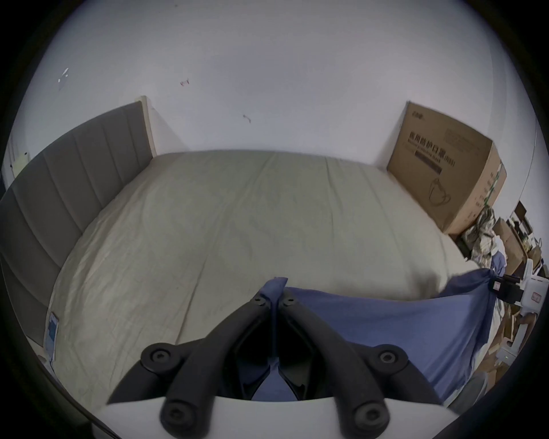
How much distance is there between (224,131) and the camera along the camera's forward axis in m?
0.75

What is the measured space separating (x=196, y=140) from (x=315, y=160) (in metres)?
0.66

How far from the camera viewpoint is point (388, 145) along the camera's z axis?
79.4cm

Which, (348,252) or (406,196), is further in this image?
(406,196)

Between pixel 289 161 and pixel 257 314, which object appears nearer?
pixel 257 314

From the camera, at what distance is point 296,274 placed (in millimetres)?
319

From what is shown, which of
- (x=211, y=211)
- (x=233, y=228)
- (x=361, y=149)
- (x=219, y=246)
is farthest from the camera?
(x=361, y=149)

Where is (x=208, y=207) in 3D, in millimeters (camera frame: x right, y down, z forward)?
(-193, -35, 442)

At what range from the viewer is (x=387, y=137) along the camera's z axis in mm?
760

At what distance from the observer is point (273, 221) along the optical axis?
1.392ft

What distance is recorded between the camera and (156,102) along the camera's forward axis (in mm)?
574

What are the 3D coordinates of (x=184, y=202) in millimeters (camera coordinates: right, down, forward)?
(-279, -54, 451)

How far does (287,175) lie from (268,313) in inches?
23.09

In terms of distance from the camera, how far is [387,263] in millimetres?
351

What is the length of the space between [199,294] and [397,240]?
55.1cm

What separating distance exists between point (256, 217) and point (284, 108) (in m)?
0.61

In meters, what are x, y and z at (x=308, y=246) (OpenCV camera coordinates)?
(0.079, 0.062, 0.375)

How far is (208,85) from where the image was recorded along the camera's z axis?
57.4cm

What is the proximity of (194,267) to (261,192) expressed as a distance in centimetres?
31.1

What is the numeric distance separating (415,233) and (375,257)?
268 millimetres

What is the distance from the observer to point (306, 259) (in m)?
0.35

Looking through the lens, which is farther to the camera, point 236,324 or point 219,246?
point 219,246

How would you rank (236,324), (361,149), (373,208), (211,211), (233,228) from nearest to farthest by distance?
1. (236,324)
2. (233,228)
3. (211,211)
4. (373,208)
5. (361,149)
